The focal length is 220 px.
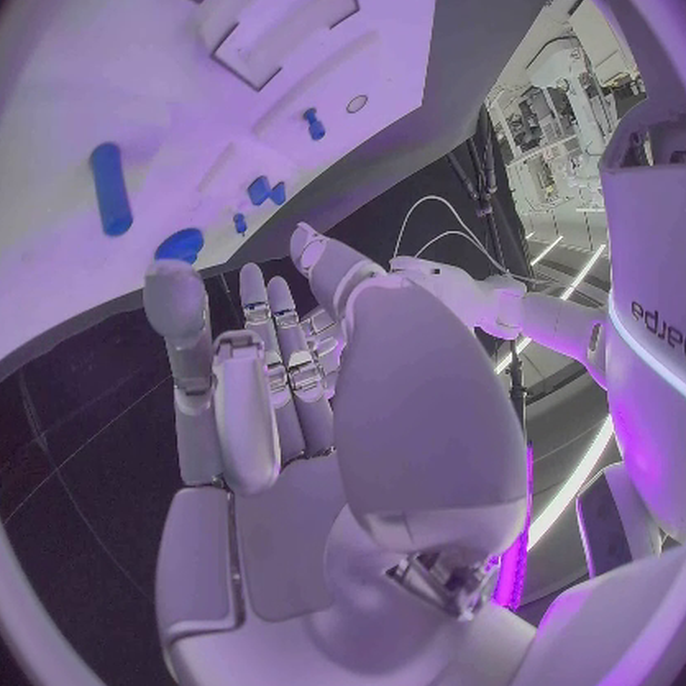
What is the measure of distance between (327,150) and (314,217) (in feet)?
0.931

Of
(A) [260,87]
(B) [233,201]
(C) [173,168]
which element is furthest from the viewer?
(B) [233,201]

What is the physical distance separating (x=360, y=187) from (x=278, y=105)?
0.376 m

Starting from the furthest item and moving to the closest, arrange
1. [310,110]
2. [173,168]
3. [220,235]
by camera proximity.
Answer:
[220,235] → [310,110] → [173,168]

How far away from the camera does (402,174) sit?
53.3 cm

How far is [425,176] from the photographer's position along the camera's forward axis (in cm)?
62.1

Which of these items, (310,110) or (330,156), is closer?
(310,110)

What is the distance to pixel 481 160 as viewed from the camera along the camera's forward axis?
531 millimetres

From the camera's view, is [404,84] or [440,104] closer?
[404,84]

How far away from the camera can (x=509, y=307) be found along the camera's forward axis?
40.2cm

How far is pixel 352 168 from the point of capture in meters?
0.320

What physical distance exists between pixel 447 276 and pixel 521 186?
13.442 feet

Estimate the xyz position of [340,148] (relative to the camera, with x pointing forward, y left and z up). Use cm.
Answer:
(23.2, 0.4, 19.2)

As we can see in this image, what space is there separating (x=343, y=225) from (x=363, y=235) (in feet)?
0.241

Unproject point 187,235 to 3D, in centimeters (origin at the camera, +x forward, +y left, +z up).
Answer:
(19.4, 16.9, 9.0)

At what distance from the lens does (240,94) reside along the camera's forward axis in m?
0.092

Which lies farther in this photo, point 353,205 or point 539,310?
point 353,205

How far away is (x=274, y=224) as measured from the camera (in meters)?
0.374

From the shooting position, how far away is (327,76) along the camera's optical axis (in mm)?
111

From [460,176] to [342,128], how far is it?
58.6 centimetres

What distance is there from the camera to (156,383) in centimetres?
60.7

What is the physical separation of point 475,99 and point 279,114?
345 mm

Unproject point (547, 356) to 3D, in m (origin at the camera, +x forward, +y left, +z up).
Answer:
(2.744, -3.393, -0.256)
